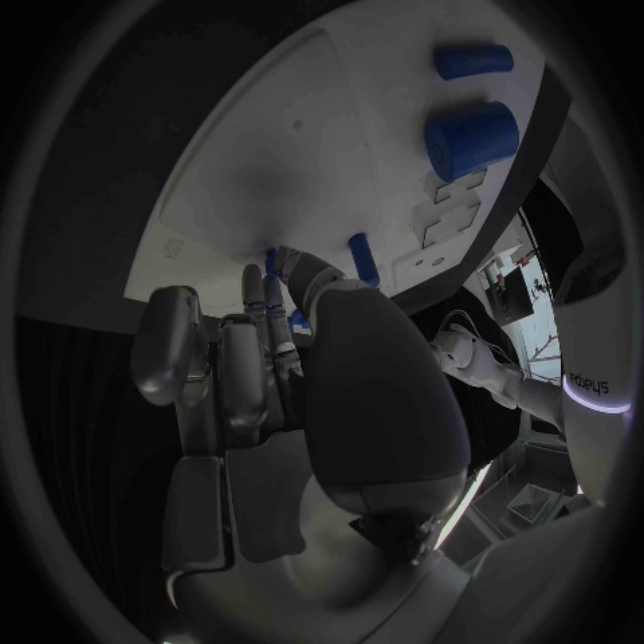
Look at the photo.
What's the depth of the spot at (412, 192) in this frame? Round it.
13 centimeters
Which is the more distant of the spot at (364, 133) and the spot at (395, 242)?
The spot at (395, 242)
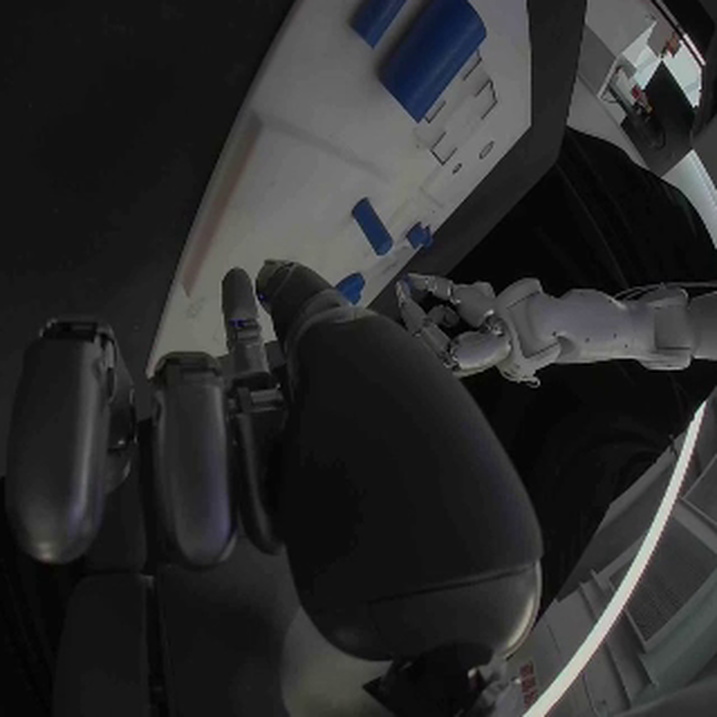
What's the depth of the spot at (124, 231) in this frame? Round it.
12 centimeters
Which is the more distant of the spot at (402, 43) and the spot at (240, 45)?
The spot at (402, 43)
